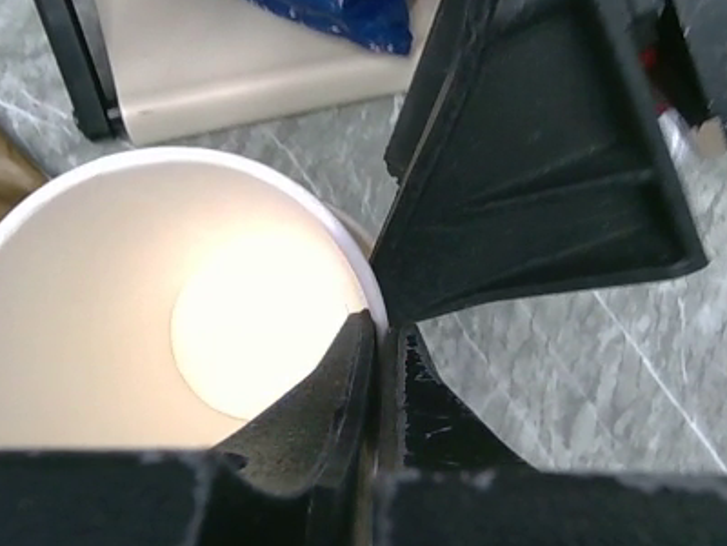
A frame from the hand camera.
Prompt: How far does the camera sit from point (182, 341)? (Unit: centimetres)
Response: 20 centimetres

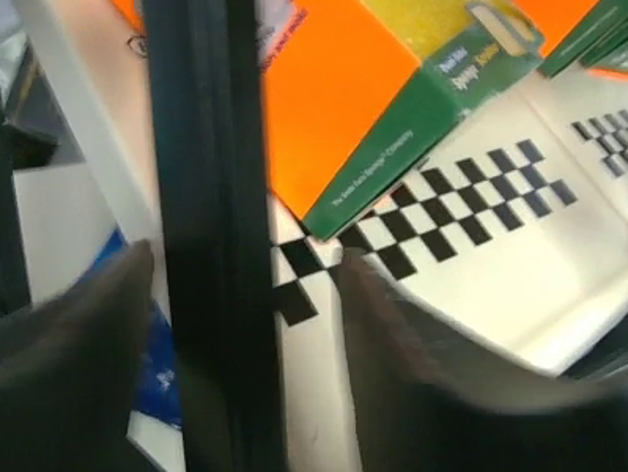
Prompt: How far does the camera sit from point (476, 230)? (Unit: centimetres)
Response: 23 centimetres

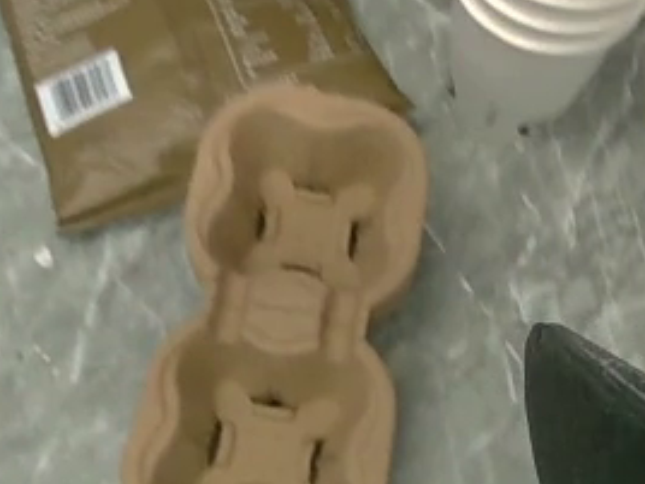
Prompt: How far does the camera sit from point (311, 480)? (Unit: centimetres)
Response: 41 centimetres

